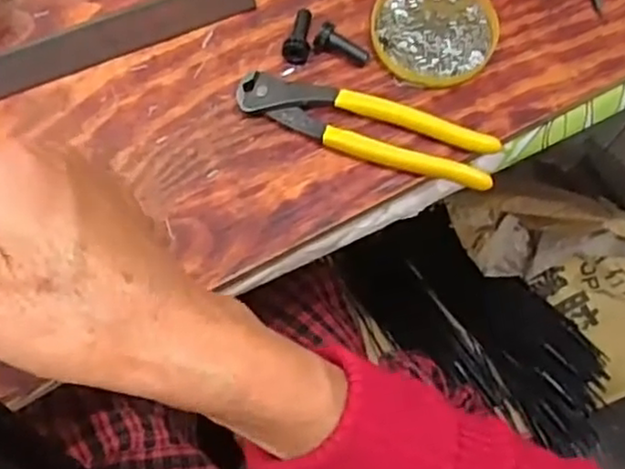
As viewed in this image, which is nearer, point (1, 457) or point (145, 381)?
point (145, 381)

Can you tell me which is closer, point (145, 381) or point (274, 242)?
point (145, 381)

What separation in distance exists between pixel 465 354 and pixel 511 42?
76.6cm

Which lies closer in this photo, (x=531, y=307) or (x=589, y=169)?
(x=531, y=307)

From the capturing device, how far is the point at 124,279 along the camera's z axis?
0.715 ft

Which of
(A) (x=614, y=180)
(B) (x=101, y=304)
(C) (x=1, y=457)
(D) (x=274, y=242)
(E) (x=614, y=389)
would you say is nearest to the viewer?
(B) (x=101, y=304)

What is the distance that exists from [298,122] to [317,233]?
74 millimetres

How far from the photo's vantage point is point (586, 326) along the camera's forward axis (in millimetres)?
1192

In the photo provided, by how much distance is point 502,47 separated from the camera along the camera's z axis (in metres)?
0.471

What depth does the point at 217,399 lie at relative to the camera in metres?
0.223

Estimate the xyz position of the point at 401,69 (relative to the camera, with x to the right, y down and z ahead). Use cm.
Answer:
(5.9, -10.9, 45.9)

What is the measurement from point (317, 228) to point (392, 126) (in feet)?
0.282

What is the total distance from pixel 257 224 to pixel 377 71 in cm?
13.3

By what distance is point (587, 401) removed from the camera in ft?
3.644

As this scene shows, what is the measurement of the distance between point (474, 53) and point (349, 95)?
3.74 inches

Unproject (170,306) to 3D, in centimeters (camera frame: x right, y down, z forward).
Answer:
(-4.6, 2.3, 22.6)

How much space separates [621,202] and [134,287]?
3.997ft

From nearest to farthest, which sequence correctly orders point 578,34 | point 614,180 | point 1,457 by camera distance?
point 1,457 < point 578,34 < point 614,180

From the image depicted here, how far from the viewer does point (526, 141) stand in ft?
1.551

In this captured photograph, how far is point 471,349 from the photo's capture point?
1.150 m

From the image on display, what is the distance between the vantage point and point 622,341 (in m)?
1.148

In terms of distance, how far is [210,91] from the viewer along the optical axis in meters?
0.454

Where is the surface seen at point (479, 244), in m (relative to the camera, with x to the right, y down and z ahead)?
(0.268, 0.015, 1.116)
